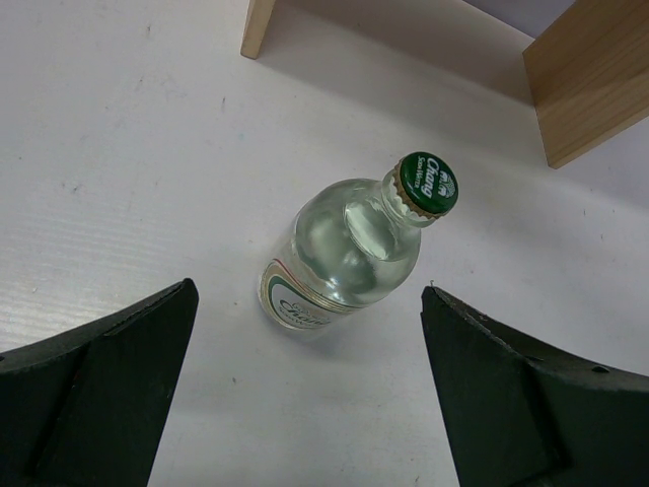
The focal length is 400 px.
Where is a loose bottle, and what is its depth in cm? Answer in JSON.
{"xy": [345, 255], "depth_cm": 18.3}
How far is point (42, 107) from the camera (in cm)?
27.4
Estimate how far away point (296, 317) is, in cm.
24.2
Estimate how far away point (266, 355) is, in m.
0.273
